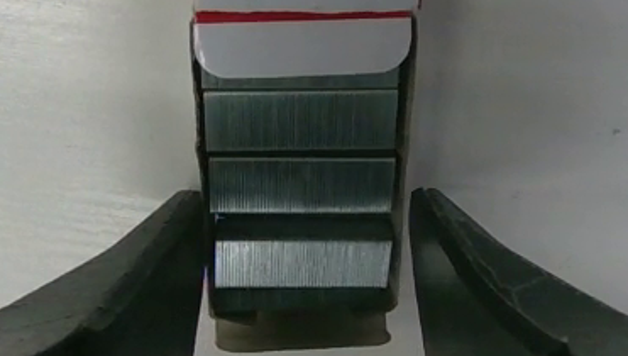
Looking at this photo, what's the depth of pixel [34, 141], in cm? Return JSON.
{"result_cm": 14.3}
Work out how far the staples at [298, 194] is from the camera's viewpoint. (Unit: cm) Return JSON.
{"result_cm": 13.6}
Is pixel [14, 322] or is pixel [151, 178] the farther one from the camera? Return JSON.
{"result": "pixel [151, 178]"}
